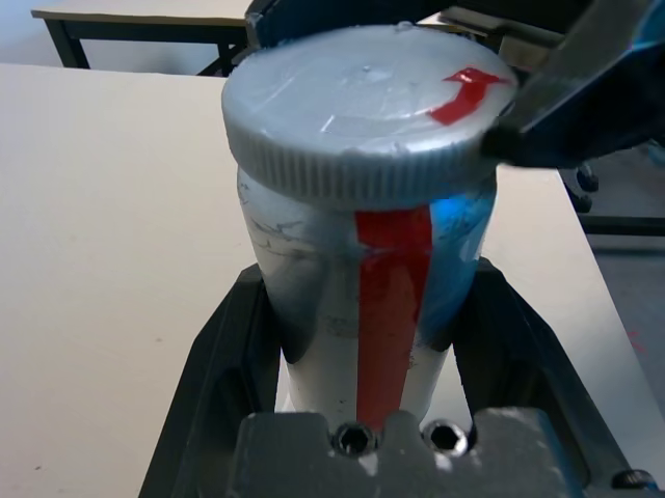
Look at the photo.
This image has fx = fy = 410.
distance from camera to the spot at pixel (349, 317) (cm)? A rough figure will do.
about 8 centimetres
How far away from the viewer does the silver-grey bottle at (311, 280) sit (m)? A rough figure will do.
about 0.08 metres
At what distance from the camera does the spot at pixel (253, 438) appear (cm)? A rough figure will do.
about 6 centimetres
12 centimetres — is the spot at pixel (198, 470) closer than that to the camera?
yes
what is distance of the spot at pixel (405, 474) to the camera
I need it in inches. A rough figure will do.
about 2 inches
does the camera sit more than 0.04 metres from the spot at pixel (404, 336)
yes
